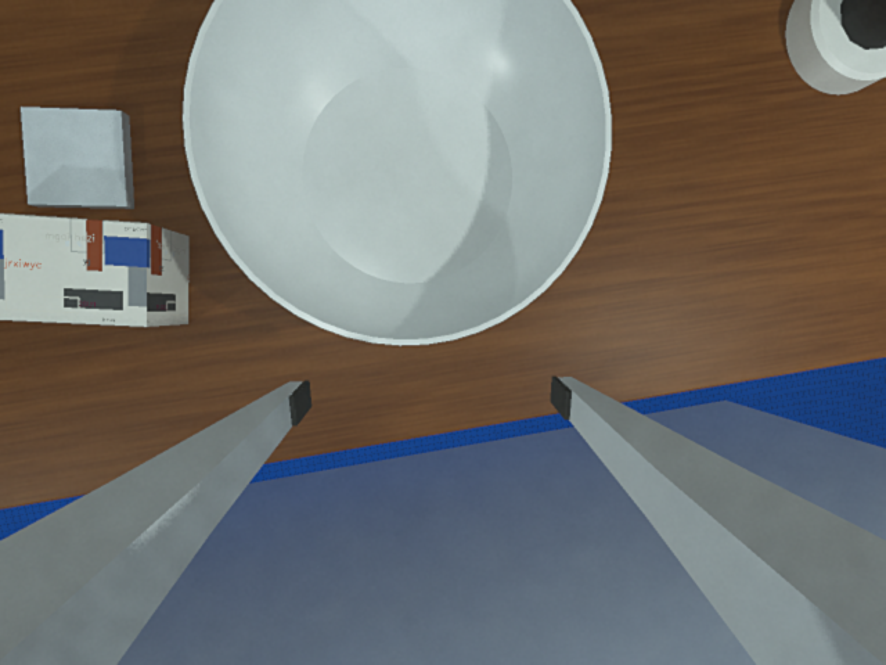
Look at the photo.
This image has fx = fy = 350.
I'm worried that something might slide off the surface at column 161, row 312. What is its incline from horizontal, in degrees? 90
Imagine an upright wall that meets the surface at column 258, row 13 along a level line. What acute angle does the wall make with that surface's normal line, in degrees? 75
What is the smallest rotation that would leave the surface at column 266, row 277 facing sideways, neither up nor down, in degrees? 10
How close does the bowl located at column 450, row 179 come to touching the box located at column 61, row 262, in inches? 2
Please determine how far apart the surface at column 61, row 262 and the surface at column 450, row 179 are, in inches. 10
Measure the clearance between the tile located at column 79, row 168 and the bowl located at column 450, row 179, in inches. 4
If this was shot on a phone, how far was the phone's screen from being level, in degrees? 5
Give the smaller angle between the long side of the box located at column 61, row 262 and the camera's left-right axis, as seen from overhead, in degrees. 3
